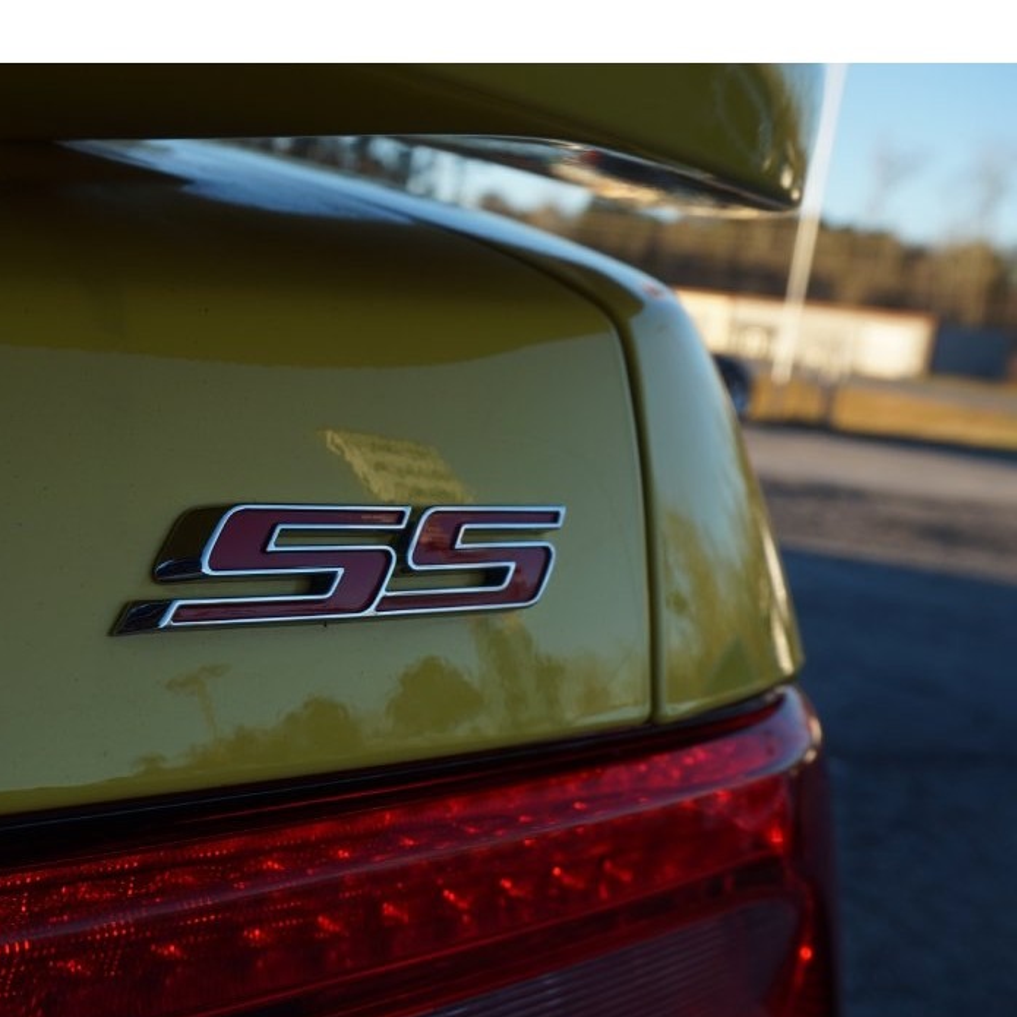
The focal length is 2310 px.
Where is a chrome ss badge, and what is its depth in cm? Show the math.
Location: (350, 562)
Opposite edges: (126, 608), (553, 549)
Size in the image = √((553 - 126)² + (608 - 549)²) = 431 px
True size ≈ 11.0 cm
Depth = focal length · true size / size in the image = 2310 · 11.0 / 431 = 59.0 cm
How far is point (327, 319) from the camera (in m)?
0.602
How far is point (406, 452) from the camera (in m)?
0.602
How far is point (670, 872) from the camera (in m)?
0.670
